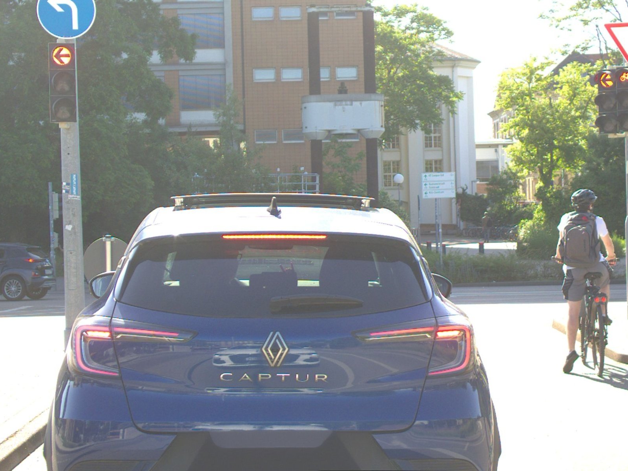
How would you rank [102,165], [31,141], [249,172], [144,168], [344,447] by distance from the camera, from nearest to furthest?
[344,447] → [249,172] → [31,141] → [144,168] → [102,165]

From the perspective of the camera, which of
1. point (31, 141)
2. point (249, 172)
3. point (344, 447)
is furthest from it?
point (31, 141)

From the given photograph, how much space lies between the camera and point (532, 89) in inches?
3069

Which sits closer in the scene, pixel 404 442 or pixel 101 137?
pixel 404 442

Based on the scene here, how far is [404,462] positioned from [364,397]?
0.89ft

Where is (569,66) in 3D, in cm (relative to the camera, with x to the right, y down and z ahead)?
(1350, -885, 7092)

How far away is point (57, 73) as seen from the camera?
170 ft

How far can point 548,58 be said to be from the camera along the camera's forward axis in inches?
2823

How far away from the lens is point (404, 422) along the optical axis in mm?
4882

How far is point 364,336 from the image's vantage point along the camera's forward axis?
16.1ft

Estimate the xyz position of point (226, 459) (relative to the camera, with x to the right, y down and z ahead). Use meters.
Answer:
(-0.32, 0.83, 4.99)

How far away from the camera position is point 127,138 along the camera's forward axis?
5285 cm

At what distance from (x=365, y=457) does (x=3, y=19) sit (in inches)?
1866

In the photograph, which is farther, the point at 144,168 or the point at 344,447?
the point at 144,168

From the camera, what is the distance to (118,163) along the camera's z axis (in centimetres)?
5370

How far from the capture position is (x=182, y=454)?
4.89 meters

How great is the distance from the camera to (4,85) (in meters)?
50.6

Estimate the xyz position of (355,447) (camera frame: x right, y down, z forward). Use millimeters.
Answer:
(153, 768, 4904)

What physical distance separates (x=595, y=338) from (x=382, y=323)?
8.77m

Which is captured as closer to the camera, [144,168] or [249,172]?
[249,172]

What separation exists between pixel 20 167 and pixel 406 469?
47371mm

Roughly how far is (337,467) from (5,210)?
4847 centimetres

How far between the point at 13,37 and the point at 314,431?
47064 mm
